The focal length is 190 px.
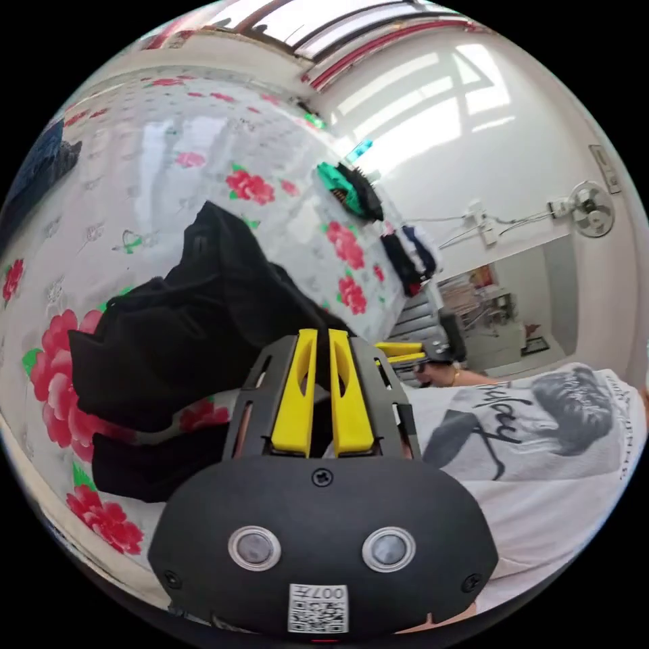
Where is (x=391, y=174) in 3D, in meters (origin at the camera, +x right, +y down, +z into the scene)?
(0.611, -1.429, 1.340)

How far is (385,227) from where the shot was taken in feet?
4.017

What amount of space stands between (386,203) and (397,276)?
0.783 m

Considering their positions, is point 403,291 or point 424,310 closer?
point 403,291

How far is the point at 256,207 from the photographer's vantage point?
0.449 metres

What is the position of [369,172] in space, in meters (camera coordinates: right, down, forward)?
(0.415, -1.485, 1.403)

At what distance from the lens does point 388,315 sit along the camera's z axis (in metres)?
0.858

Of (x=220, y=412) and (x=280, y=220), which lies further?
(x=280, y=220)

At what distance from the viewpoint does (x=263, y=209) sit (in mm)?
466

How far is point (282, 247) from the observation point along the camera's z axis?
1.594ft

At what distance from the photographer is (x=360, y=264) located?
0.787 meters

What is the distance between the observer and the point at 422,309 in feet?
5.670

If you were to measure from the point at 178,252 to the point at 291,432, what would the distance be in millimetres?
394

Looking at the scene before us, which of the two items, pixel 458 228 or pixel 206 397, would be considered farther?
pixel 458 228

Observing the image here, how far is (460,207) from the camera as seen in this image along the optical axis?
3.874 ft

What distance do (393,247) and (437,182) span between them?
3.201ft

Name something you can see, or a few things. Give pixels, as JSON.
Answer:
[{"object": "flowered bed", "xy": [169, 149]}, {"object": "black pants", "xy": [189, 317]}]

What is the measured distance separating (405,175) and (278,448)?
2.025 meters
